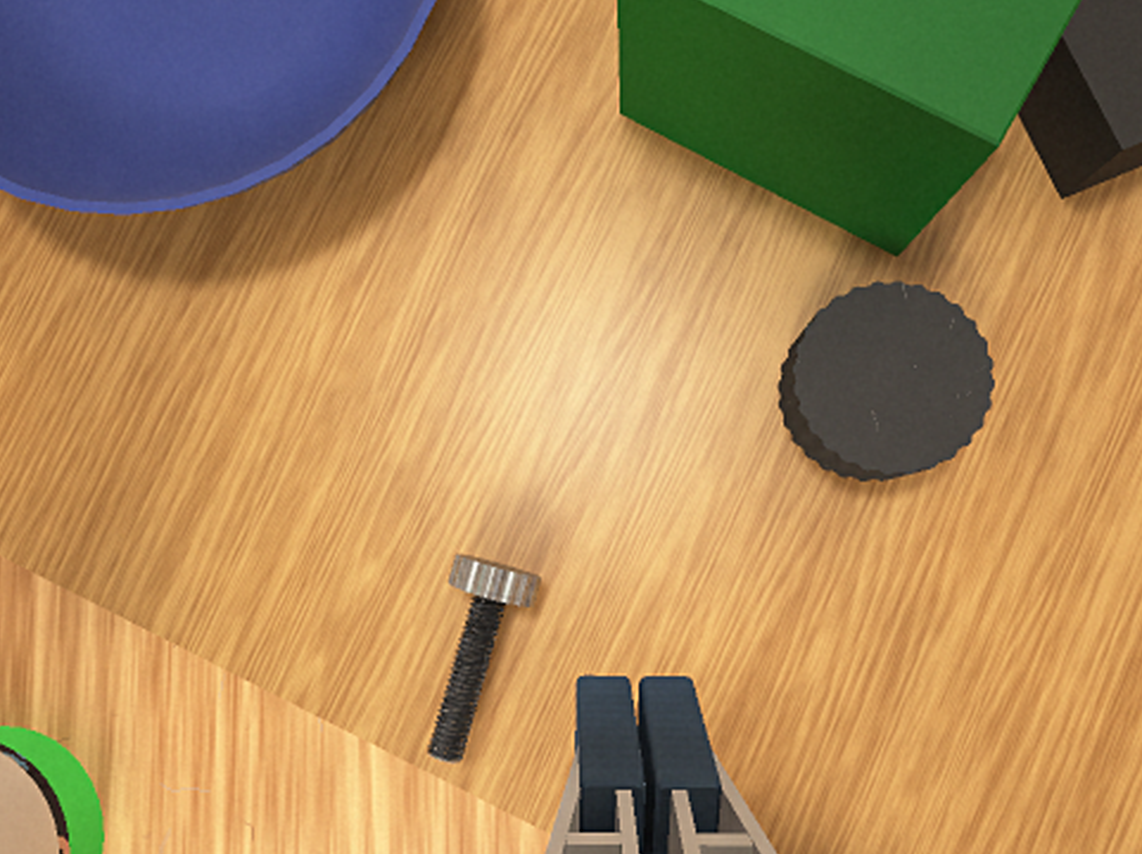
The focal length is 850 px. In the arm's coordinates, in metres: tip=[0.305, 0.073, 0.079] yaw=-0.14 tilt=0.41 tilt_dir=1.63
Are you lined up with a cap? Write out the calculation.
Cap: at (886, 383)
Spot straight below the gripper: (631, 633)
Gap right in the image ~ 0.064 m
Gap up in the image ~ 0.066 m
Image right, in the arm's axes = (cos(yaw), sin(yaw)) = (cos(-0.14), sin(-0.14)) = (0.990, -0.140)
Image up, in the arm's axes = (-sin(yaw), cos(yaw)) = (0.140, 0.990)
Move = gap right * image right + gap up * image up = 0.064 * (0.990, -0.140) + 0.066 * (0.140, 0.990) = (0.073, 0.056) m
Goal = tip + move = (0.305, 0.073) + (0.073, 0.056) = (0.378, 0.129) m
Length of the move = sqrt(0.073**2 + 0.056**2) = 0.092 m
Lined up (within 0.02 m)? 0.092 >= 0.02, so no
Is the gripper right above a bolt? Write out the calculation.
Bolt: at (476, 646)
Spot straight below the gripper: (631, 633)
Gap right in the image ~ -0.040 m
Gap up in the image ~ -0.003 m
Image right, in the arm's axes = (cos(yaw), sin(yaw)) = (cos(-0.14), sin(-0.14)) = (0.990, -0.140)
Image up, in the arm's axes = (-sin(yaw), cos(yaw)) = (0.140, 0.990)
Move = gap right * image right + gap up * image up = -0.040 * (0.990, -0.140) + (-0.003) * (0.140, 0.990) = (-0.040, 0.003) m
Goal = tip + move = (0.305, 0.073) + (-0.040, 0.003) = (0.265, 0.076) m
Length of the move = sqrt((-0.040)**2 + 0.003**2) = 0.040 m
Lined up (within 0.02 m)? 0.040 >= 0.02, so no
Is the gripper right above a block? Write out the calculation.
Block: at (832, 22)
Spot straight below the gripper: (631, 633)
Gap right in the image ~ 0.042 m
Gap up in the image ~ 0.134 m
Image right, in the arm's axes = (cos(yaw), sin(yaw)) = (cos(-0.14), sin(-0.14)) = (0.990, -0.140)
Image up, in the arm's axes = (-sin(yaw), cos(yaw)) = (0.140, 0.990)
Move = gap right * image right + gap up * image up = 0.042 * (0.990, -0.140) + 0.134 * (0.140, 0.990) = (0.060, 0.127) m
Goal = tip + move = (0.305, 0.073) + (0.060, 0.127) = (0.365, 0.200) m
Length of the move = sqrt(0.060**2 + 0.127**2) = 0.140 m
Lined up (within 0.02 m)? 0.140 >= 0.02, so no
